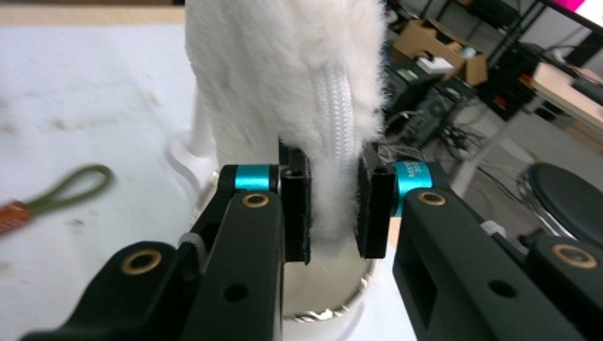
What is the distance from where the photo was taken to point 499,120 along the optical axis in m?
2.268

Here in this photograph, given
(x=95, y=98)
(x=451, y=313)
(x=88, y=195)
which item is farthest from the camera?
(x=95, y=98)

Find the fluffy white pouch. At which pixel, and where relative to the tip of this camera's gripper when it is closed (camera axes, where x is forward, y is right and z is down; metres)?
(285, 91), offset (-0.016, -0.014, -0.033)

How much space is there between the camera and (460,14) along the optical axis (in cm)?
253.6

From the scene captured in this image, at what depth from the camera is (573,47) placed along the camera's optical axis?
3.779 ft

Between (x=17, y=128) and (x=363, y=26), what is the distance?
0.342 metres

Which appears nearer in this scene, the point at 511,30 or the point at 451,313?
the point at 451,313

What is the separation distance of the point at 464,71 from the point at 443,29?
0.520 metres

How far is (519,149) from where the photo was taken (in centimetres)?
194.1

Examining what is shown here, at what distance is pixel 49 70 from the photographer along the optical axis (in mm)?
348

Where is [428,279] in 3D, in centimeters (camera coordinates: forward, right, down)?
(7.1, 3.0, 2.5)

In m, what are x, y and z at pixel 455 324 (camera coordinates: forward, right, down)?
(0.054, 0.027, 0.027)

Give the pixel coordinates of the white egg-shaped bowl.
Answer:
(334, 291)

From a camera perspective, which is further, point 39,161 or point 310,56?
point 39,161

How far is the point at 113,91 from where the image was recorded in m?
0.358

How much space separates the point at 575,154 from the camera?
1.314m

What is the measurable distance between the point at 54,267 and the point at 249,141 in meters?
0.197

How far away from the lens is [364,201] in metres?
0.092

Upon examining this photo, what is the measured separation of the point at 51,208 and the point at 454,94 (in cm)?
158.2
